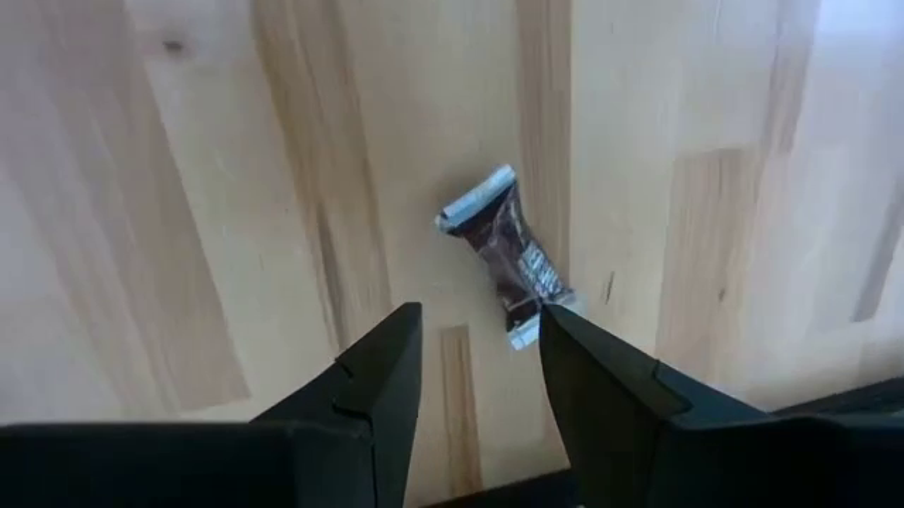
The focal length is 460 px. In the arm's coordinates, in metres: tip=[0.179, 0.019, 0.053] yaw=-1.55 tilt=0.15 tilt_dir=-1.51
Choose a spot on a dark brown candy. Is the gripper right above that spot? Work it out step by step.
Dark brown candy: pixel (504, 260)
Where the gripper would land: (451, 241)
Offset right in the image ≈ 0.017 m
Offset up in the image ≈ -0.003 m
Image right, in the arm's axes = (cos(yaw), sin(yaw)) = (cos(-1.55), sin(-1.55)) = (0.021, -1.000)
Image up, in the arm's axes = (-sin(yaw), cos(yaw)) = (1.000, 0.021)
Move = offset right × image right + offset up × image up = 0.017 × (0.021, -1.000) + (-0.003) × (1.000, 0.021) = (-0.003, -0.017) m
Goal = tip + move = (0.179, 0.019) + (-0.003, -0.017) = (0.176, 0.002) m
Length of the move = √((-0.003)² + (-0.017)²) = 0.017 m
Lined up (within 0.02 m)? 0.017 < 0.02, so yes
